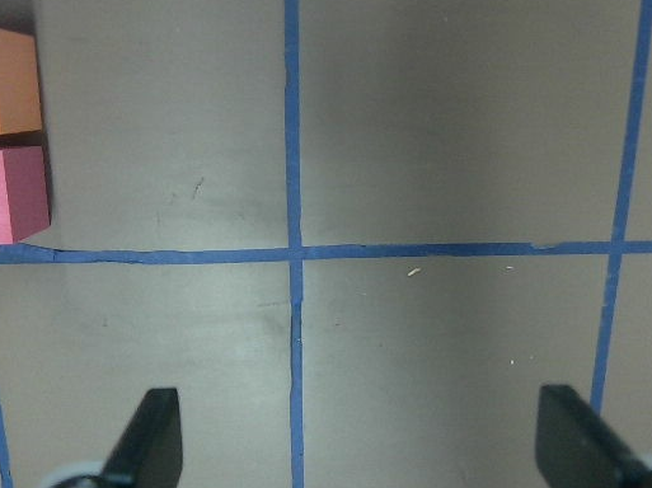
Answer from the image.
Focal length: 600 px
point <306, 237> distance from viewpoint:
44.2 centimetres
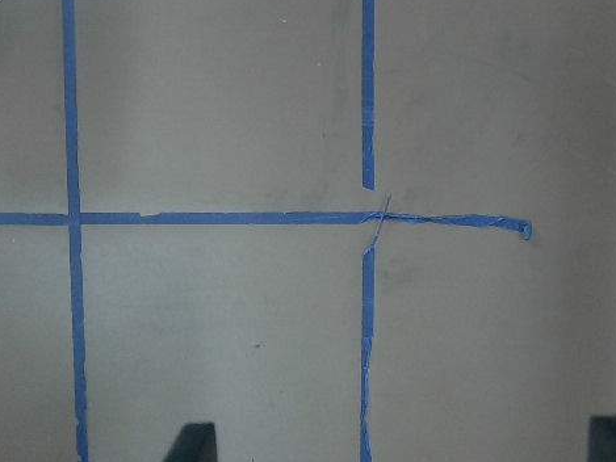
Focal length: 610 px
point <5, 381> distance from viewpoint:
54.3 centimetres
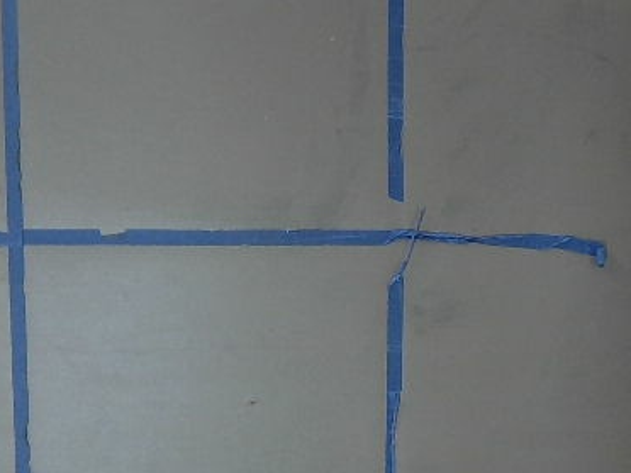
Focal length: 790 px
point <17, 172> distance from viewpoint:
51.6 centimetres
